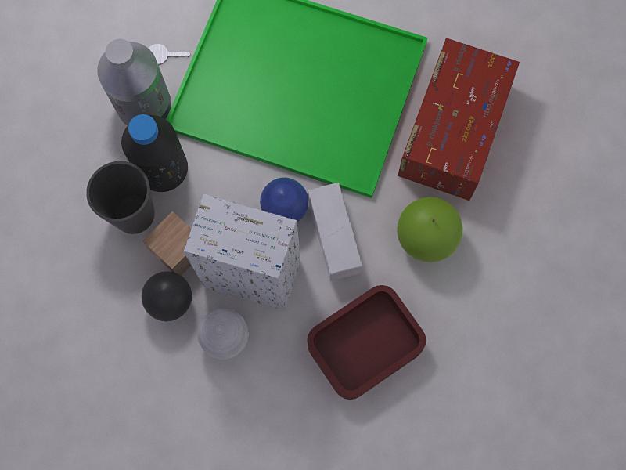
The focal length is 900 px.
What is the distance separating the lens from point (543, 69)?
1.13m

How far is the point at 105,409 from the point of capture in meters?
1.02

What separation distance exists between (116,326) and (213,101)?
0.978ft

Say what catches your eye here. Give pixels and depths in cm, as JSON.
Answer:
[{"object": "ball", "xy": [167, 296], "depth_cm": 99.6}, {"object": "block", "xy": [334, 232], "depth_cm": 103.4}, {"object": "box", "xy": [244, 251], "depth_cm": 89.3}]

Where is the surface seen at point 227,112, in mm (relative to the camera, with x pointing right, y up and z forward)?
(-105, 151, 1111)

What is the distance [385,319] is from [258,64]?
0.36 metres

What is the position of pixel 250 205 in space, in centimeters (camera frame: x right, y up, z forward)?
(-7.5, 3.5, 108.2)

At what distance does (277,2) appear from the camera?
115.1 centimetres

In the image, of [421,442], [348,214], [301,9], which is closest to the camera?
[421,442]

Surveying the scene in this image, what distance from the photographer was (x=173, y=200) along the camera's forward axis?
1085 mm

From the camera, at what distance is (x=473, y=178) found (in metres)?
1.02

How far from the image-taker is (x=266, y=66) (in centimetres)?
112.7

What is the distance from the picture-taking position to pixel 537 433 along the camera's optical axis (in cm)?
100.8

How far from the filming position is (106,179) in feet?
3.36

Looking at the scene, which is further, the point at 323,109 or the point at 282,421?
the point at 323,109

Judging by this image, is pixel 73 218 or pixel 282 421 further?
pixel 73 218

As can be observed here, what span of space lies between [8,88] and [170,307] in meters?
0.37

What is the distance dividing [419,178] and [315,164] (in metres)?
0.13
